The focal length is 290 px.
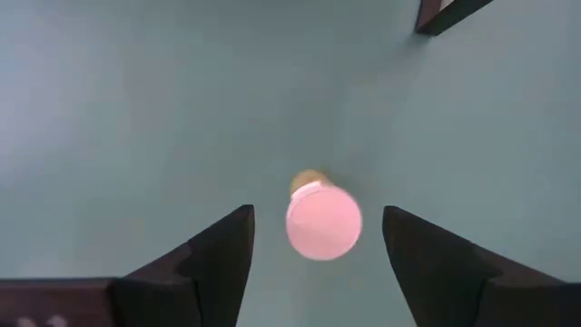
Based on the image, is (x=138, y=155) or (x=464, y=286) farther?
(x=138, y=155)

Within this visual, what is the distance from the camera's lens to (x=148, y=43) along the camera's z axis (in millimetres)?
145

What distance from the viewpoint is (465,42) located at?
0.487 feet

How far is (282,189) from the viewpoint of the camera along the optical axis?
0.504 ft

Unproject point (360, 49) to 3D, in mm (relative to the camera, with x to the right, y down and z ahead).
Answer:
(34, -59, 148)

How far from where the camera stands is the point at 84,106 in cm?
14.7

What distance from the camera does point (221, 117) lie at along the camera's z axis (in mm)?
149

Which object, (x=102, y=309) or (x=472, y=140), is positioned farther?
(x=472, y=140)

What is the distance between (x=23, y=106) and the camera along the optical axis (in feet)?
0.479

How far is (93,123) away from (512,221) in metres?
0.226

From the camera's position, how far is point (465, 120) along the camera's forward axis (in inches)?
5.98

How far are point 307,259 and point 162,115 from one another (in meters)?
0.106

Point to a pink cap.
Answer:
(324, 221)

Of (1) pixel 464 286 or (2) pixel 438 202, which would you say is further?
(2) pixel 438 202

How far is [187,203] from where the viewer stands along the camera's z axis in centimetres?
15.2

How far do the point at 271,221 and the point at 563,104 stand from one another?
16.4 cm

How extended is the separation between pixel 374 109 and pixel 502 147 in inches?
2.80

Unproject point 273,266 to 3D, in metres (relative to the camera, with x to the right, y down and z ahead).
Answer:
(-0.010, 0.054, 0.158)
